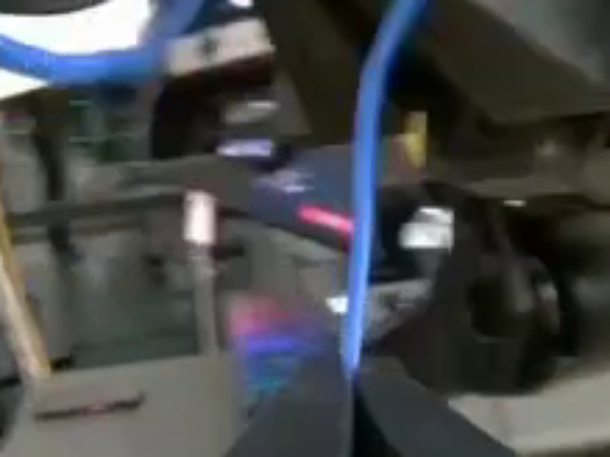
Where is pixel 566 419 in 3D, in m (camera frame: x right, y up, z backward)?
(0.276, -0.202, -0.963)

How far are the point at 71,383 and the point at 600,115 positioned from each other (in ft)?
4.337

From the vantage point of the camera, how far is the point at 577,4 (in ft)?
0.457

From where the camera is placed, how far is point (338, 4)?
14.5cm

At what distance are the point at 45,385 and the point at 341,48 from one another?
4.381ft

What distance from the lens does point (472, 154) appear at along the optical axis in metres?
0.176

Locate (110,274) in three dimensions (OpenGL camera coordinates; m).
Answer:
(-0.808, -0.190, -3.683)

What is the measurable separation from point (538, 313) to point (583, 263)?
20 millimetres

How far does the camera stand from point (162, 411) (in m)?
1.241

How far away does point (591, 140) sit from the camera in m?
0.169

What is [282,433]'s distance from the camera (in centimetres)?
8.1

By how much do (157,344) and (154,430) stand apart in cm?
238.5

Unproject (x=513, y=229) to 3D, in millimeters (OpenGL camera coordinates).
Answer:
(63, 0, -277)

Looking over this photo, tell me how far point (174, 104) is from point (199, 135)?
16 millimetres

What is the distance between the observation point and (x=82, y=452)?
1.151m

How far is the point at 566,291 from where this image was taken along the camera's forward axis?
272 mm

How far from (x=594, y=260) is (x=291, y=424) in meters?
0.210

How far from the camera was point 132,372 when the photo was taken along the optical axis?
1400 millimetres
